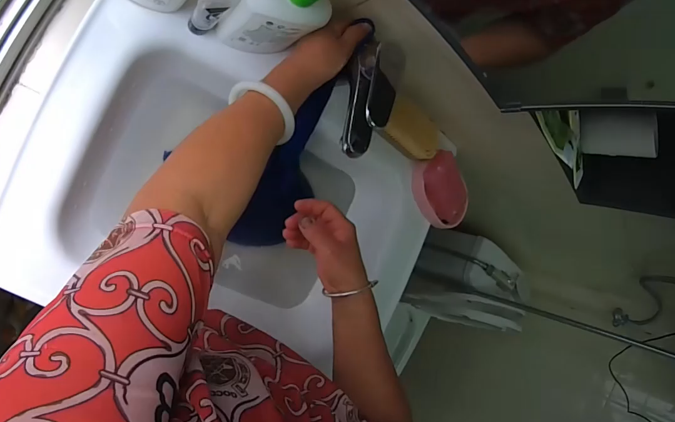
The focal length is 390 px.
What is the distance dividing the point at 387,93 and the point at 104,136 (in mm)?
335

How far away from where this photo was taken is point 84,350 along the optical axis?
0.14 metres

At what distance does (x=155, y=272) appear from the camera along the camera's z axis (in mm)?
200

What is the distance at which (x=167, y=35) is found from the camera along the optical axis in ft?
1.31

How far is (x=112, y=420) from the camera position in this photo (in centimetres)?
12.4

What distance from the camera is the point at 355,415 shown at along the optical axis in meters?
0.30

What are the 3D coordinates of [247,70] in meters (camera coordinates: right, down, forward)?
(-0.109, -0.182, 0.466)

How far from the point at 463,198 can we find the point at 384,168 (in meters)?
0.16

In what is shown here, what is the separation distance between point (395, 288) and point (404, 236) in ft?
0.28

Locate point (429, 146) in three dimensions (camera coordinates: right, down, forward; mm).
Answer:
(148, -99, 594)

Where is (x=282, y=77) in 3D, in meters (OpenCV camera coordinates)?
(-0.051, -0.135, 0.371)

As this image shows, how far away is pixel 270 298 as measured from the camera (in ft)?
1.96

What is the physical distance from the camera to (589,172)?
1.303 feet

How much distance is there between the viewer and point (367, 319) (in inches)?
17.75

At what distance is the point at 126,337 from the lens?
161mm

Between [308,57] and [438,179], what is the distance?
1.013 ft
